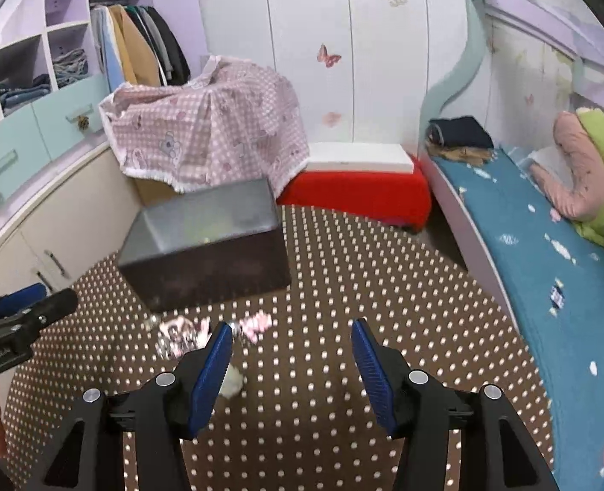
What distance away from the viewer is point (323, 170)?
1221 millimetres

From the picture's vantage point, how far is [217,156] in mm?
687

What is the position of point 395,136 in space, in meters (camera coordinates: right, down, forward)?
(0.534, -0.626, 1.358)

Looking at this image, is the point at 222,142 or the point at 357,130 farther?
the point at 357,130

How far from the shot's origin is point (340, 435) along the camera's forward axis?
13.6cm

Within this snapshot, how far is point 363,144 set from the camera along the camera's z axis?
1.37 m

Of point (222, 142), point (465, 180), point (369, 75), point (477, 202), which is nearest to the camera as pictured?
point (222, 142)

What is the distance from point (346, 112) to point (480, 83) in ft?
2.71

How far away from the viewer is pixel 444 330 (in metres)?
0.19

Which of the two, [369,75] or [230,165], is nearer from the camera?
[230,165]

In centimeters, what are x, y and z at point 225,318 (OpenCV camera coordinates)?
(-6.6, 6.3, 21.6)

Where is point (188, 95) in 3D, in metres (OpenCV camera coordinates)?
(-0.325, -0.449, 0.635)

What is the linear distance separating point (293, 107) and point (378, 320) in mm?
1204

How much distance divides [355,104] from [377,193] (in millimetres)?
524

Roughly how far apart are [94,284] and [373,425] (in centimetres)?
34.9

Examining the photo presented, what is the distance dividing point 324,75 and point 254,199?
1295 millimetres

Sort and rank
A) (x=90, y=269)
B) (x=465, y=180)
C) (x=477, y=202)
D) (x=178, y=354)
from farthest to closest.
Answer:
(x=465, y=180) → (x=477, y=202) → (x=90, y=269) → (x=178, y=354)

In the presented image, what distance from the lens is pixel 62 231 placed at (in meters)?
0.55

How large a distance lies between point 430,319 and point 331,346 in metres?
0.09

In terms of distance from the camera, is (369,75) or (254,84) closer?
(254,84)

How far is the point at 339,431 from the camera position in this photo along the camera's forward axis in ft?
0.45

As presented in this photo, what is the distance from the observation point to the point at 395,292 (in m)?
0.22

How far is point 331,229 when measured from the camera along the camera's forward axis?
0.29 metres
